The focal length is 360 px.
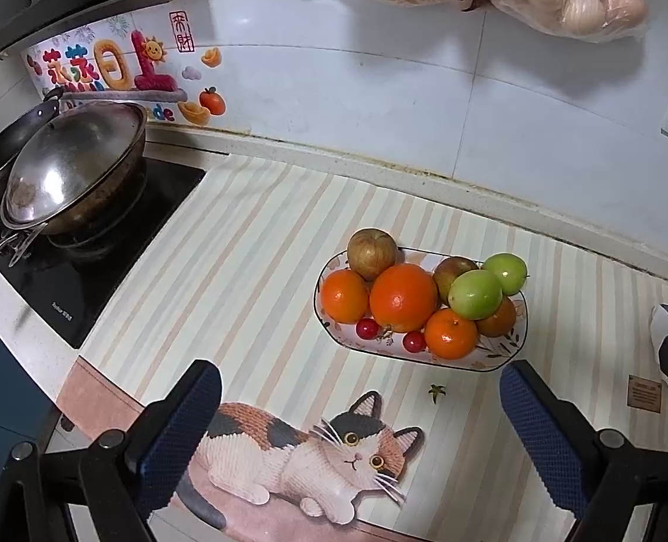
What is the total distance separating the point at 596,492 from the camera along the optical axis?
4.9 cm

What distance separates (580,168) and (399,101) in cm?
27.5

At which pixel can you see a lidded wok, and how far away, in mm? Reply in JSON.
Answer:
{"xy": [74, 167], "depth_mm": 426}

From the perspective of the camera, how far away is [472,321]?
39.4 cm

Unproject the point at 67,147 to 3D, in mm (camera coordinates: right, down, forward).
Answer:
(-425, -188, 432)

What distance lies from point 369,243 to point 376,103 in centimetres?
21.1

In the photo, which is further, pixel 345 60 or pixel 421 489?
pixel 345 60

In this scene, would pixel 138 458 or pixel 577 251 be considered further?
pixel 577 251

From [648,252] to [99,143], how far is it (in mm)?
912

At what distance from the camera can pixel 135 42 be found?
20.22 inches

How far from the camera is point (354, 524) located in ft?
1.06

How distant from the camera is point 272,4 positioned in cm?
38.9

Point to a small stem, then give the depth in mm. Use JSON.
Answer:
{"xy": [436, 393], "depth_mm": 400}

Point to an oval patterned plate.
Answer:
(498, 361)

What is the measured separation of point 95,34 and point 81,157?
0.36m

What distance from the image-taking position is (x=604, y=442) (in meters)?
0.06

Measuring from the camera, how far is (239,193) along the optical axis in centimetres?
60.2

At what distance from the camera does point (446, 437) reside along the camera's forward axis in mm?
370

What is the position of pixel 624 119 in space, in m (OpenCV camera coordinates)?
(0.362, -0.190, 0.314)

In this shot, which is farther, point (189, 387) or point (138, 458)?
point (189, 387)
